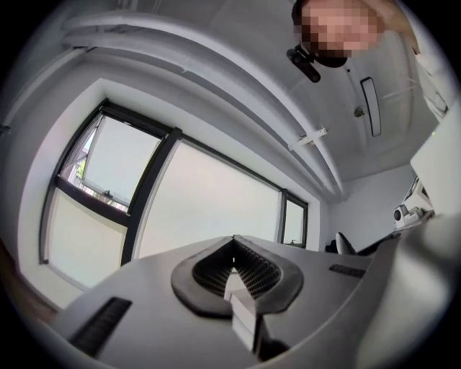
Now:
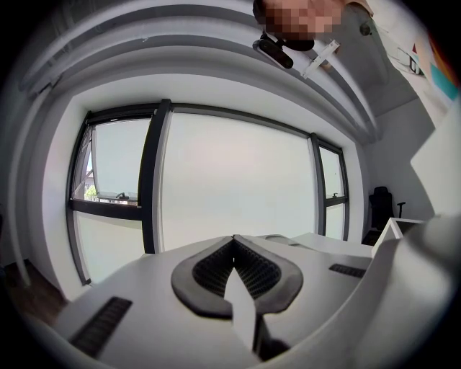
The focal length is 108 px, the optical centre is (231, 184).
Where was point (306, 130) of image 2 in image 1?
[280, 186]
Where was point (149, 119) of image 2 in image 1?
[159, 140]
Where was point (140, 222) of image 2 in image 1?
[125, 228]
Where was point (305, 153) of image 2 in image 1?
[274, 203]
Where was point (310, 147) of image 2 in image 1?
[280, 199]
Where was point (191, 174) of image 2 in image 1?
[180, 200]
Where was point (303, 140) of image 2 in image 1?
[275, 192]
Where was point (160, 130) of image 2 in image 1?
[168, 153]
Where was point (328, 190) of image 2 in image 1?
[287, 237]
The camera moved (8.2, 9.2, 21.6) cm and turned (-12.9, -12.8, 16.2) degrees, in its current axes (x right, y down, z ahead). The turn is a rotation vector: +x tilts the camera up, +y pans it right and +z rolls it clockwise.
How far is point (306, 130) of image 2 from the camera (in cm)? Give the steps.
Same point in image 1: (280, 186)
Lens distortion: too large to triangulate
Estimated depth ≈ 108.4 cm
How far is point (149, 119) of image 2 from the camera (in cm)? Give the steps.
Same point in image 1: (159, 140)
Lens distortion: too large to triangulate
Estimated depth ≈ 68.8 cm
